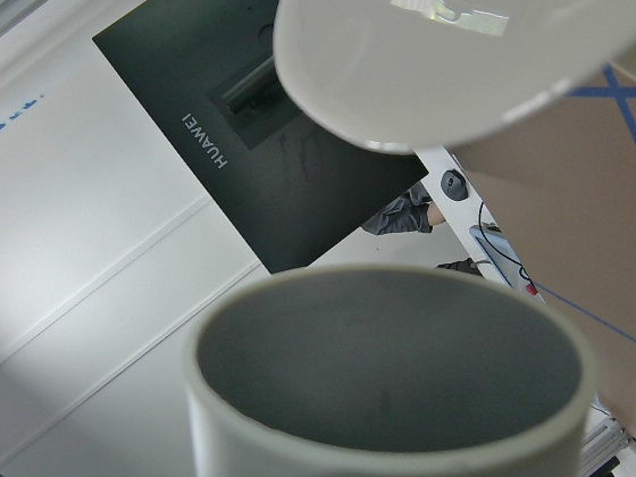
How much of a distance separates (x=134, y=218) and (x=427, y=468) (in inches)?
106.96

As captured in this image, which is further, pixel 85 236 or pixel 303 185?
pixel 85 236

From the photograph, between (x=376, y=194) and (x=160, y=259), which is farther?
(x=160, y=259)

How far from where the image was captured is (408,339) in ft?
0.474

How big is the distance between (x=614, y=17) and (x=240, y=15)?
85.3 centimetres

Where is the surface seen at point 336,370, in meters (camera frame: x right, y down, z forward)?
(0.005, 0.037, 0.146)

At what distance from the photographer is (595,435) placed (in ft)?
3.344

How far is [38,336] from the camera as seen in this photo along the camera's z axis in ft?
8.770

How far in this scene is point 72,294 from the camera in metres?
2.655

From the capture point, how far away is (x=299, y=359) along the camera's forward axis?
0.470ft

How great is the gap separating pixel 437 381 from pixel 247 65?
2.721 feet

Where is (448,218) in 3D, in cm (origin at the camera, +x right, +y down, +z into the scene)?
(39.3, -6.0, 157.8)

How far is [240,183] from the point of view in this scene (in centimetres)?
87.0

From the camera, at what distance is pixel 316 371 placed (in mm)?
145

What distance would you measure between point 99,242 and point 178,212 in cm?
41.1

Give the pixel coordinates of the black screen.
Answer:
(248,141)

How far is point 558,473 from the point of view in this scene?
0.323 feet

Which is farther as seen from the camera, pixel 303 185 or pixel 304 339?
pixel 303 185
